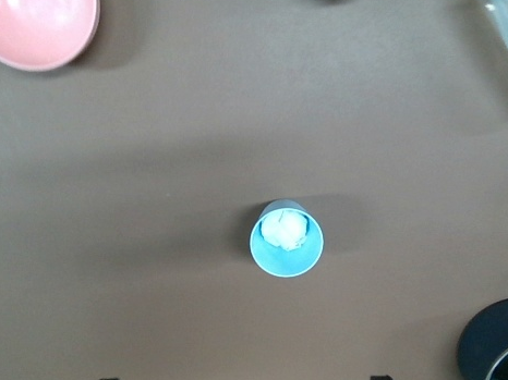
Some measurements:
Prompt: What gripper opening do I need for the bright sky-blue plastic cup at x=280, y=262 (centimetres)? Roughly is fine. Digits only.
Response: 8

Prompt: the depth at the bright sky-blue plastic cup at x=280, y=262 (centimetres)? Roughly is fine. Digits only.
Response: 49

